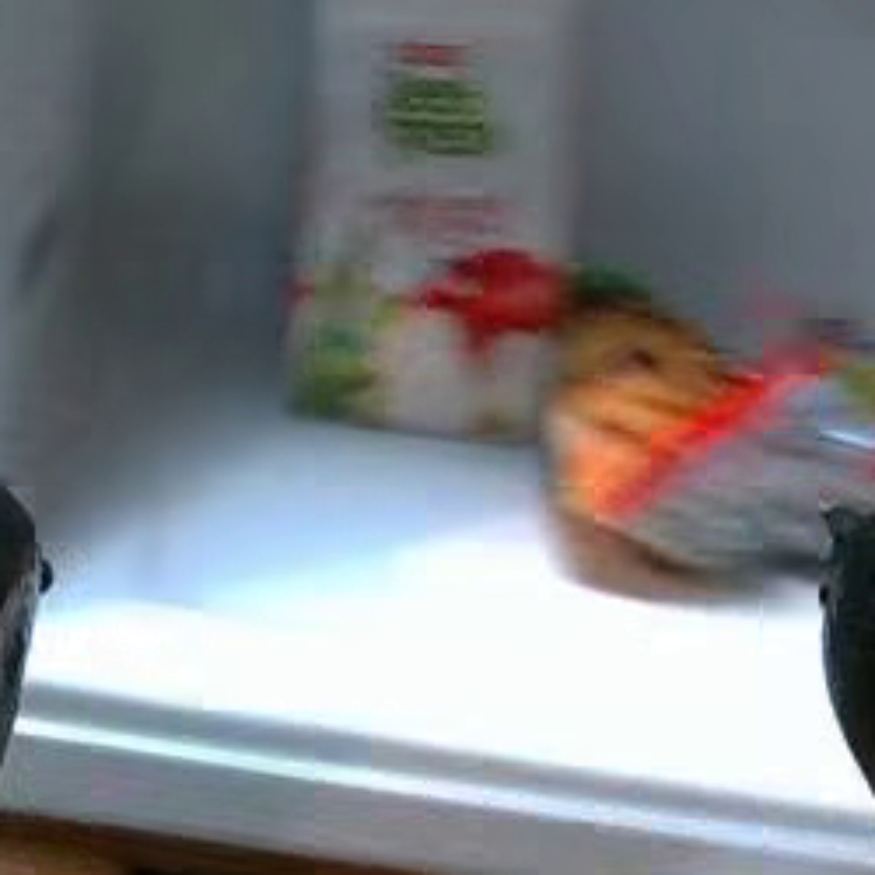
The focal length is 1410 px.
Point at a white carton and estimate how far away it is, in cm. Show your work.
Location: (435, 229)
Opposite edges: (305, 190), (563, 211)
Apparent size = sqrt((563 - 305)**2 + (211 - 190)**2) = 259 px
True size ~ 6.7 cm
Distance = focal length * true size / apparent size = 1410 * 6.7 / 259 = 36.5 cm
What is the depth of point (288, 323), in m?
0.404
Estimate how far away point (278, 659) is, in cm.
29.5
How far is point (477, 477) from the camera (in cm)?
36.7
